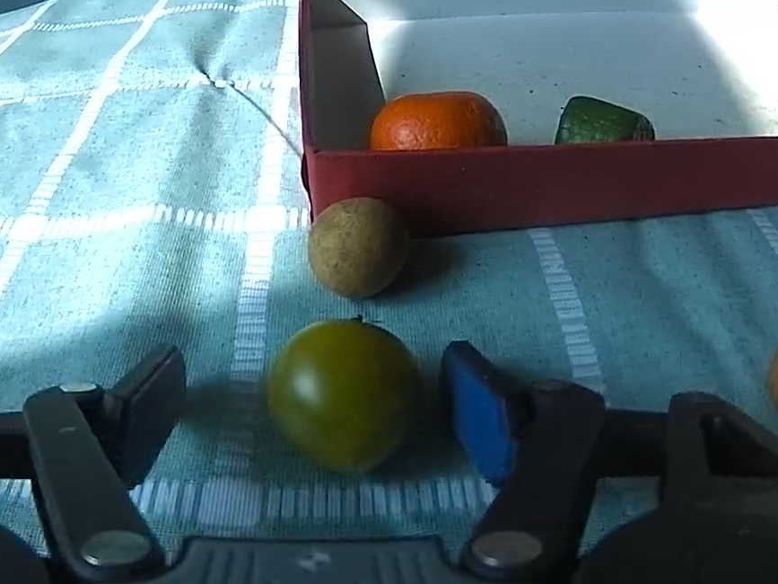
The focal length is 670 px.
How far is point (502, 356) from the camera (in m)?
0.170
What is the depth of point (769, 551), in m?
0.051
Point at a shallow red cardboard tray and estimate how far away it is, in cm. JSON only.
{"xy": [528, 31], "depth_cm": 32.9}
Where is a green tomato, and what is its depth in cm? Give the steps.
Position in the image: (343, 388)
Edge pixels: (283, 347), (405, 436)
Apparent size = √((405 - 283)² + (436 - 347)²) = 151 px
Real size ≈ 3.3 cm
Depth = focal length · real size / apparent size = 670 · 3.3 / 151 = 14.6 cm
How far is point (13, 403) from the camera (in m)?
0.161
